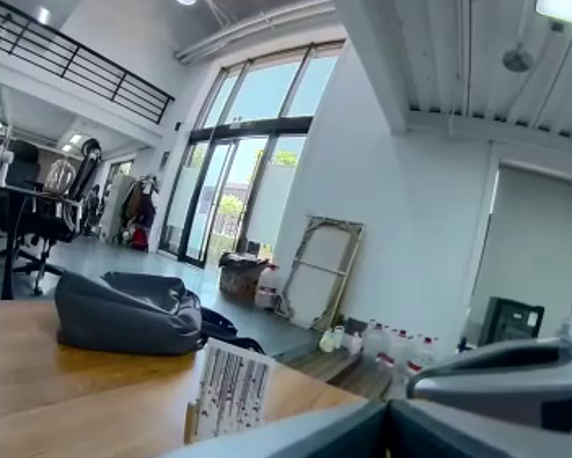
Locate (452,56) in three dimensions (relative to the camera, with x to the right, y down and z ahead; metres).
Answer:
(1.186, -1.508, 1.573)

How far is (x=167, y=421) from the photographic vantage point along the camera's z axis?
11.32 inches

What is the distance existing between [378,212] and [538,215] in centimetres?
172.9

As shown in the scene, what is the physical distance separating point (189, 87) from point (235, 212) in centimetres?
339.8

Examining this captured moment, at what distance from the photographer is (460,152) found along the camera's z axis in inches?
84.73

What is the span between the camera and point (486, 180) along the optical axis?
1.944m

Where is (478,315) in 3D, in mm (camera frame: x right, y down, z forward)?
(1827, 808, 1792)

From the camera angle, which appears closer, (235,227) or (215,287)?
(215,287)

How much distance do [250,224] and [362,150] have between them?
6.418 feet

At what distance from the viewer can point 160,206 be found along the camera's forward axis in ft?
16.914

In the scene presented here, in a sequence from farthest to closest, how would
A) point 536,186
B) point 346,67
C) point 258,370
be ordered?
point 346,67, point 536,186, point 258,370

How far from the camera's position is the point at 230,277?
10.155ft

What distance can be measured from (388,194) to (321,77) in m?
2.471

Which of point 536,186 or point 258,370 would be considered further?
point 536,186

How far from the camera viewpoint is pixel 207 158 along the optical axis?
15.980 ft

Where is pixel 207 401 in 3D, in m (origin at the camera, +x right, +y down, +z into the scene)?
(-0.109, 0.198, 0.267)

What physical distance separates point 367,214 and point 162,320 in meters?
2.367

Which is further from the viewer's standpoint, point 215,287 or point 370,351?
point 215,287

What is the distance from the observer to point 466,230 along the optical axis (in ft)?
6.408

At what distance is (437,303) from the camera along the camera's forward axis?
6.389ft

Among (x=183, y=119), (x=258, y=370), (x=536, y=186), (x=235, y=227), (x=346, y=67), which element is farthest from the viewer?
(x=183, y=119)

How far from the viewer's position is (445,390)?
7.6cm

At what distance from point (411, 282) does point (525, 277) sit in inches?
47.52
